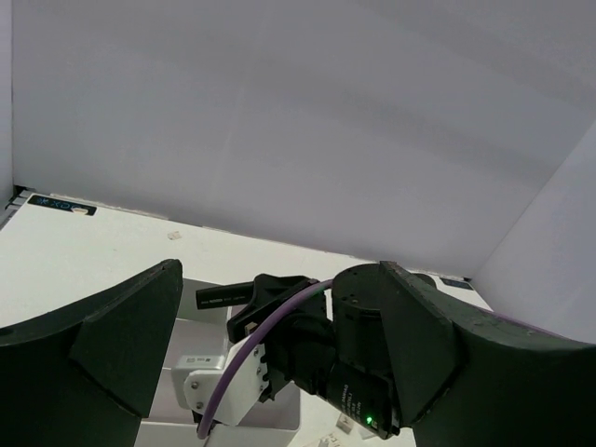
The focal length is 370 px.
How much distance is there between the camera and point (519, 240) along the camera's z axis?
991 millimetres

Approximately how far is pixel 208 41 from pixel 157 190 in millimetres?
312

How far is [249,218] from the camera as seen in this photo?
847 millimetres

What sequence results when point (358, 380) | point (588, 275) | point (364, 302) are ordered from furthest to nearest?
1. point (588, 275)
2. point (358, 380)
3. point (364, 302)

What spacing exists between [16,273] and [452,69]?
848 mm

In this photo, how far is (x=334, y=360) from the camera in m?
0.271

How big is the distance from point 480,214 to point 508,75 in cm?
35.5

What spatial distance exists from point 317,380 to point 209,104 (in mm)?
568

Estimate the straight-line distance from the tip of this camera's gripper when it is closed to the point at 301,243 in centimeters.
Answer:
76.4

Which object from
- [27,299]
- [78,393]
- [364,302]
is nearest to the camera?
[78,393]

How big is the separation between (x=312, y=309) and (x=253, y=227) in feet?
1.815

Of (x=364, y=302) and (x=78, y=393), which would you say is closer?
(x=78, y=393)

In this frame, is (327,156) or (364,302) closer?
(364,302)

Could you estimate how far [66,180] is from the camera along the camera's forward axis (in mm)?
721

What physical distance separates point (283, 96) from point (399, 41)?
242 mm

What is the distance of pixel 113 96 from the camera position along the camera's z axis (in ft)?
2.145

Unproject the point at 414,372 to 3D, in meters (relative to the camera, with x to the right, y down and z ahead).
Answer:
(0.035, 0.041, 0.103)

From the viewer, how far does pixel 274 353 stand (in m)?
0.306

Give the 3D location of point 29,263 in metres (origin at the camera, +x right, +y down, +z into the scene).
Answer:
(-0.395, 0.054, 0.546)

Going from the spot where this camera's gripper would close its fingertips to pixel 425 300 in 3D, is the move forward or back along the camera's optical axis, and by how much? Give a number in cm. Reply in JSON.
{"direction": "back", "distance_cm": 5.1}

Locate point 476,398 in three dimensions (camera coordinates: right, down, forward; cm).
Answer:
(3.5, 3.2, 6.8)

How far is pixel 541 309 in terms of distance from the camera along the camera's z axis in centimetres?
89.7

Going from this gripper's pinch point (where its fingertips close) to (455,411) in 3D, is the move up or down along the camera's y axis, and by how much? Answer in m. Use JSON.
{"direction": "down", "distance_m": 0.022}

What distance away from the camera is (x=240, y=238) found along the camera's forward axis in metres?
0.810

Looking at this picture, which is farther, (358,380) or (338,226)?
(338,226)

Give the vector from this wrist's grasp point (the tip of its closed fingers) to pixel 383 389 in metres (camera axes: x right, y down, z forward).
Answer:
(0.067, 0.092, 0.093)

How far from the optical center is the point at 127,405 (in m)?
0.102
